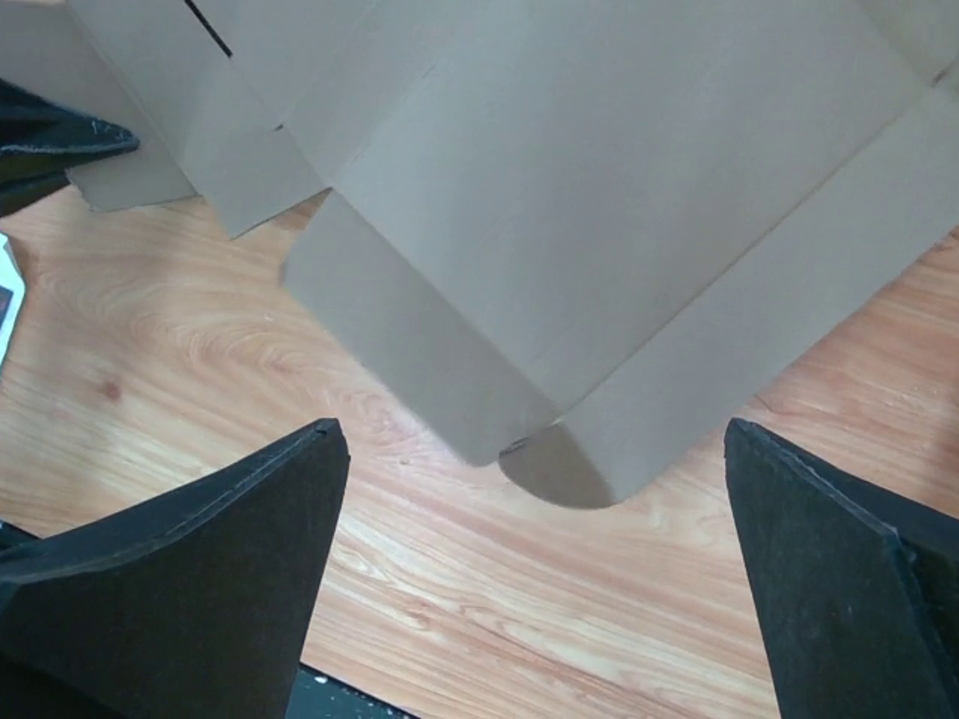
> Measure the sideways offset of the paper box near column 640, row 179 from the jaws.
Right 6.2 cm.
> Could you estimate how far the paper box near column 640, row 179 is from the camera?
34.4 cm.
